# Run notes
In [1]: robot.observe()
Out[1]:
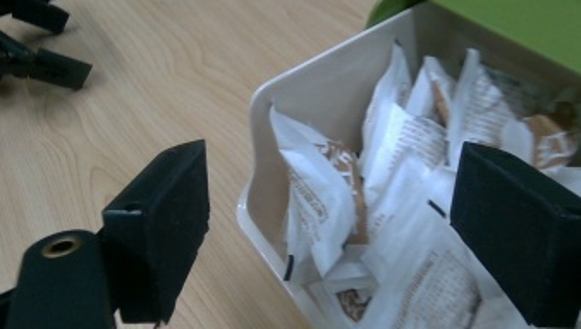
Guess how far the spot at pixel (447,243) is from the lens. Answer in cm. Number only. 14.7
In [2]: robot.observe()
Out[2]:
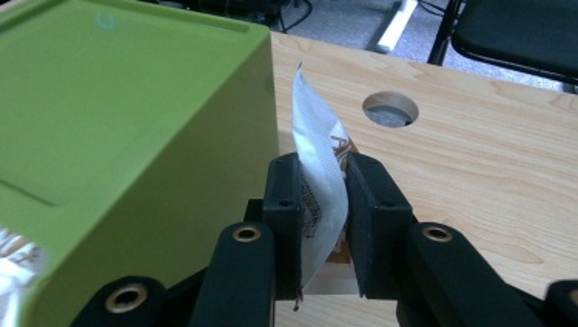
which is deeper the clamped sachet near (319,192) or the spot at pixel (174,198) spot at pixel (174,198)
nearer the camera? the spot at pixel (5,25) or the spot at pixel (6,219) spot at pixel (6,219)
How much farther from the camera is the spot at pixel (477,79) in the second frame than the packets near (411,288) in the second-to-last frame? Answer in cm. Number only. 18.8
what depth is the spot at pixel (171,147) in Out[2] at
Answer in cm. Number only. 10.9
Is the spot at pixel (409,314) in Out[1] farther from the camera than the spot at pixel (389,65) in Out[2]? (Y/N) N.
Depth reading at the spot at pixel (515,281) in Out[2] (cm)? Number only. 20.1
